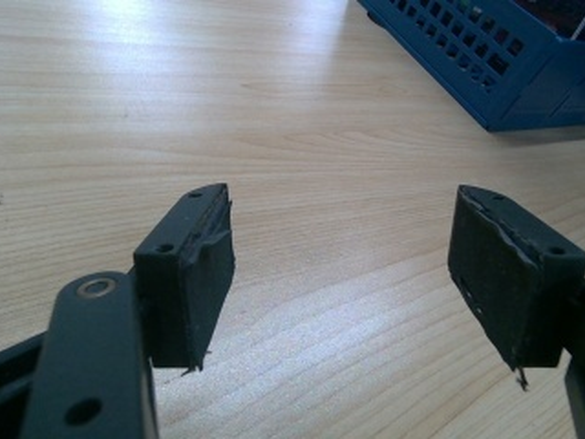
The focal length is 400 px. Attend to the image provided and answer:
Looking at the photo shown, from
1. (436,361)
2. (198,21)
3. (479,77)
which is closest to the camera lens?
(436,361)

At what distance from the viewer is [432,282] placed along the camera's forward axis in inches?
8.22

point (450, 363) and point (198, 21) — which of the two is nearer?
point (450, 363)

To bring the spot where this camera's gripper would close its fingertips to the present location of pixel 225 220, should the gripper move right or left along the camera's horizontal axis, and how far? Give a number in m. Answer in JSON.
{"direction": "left", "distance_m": 0.034}

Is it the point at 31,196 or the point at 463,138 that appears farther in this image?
the point at 463,138

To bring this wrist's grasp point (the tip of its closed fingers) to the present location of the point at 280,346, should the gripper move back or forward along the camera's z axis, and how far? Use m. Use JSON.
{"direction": "forward", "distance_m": 0.053}

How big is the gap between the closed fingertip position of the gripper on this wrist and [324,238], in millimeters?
98

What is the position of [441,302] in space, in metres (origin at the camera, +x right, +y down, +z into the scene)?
(0.078, 0.043, 0.202)

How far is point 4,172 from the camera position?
182mm

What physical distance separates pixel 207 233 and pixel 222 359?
0.083 meters

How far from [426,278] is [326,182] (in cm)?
8.0

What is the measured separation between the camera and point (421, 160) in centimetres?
28.2

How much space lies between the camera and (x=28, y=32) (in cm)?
24.9

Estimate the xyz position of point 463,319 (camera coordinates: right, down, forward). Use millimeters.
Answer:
(88, 51, 199)

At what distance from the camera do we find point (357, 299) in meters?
0.189

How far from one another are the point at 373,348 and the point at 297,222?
0.074 metres

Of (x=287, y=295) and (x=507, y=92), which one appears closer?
(x=287, y=295)

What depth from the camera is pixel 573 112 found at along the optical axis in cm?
38.6

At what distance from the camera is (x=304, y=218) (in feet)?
0.699

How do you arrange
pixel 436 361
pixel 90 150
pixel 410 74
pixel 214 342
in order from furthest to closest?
pixel 410 74, pixel 90 150, pixel 436 361, pixel 214 342

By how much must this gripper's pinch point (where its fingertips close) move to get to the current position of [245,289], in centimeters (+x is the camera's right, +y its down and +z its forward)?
(-3.7, 2.9, 6.6)

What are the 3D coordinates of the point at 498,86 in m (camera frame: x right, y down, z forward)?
(0.177, -0.114, 0.328)

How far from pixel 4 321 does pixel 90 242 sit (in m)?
0.041

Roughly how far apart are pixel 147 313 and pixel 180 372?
81 millimetres

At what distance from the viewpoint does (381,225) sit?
0.742 ft

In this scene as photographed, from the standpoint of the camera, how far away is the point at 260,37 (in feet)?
1.082

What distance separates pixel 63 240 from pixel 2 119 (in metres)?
0.080
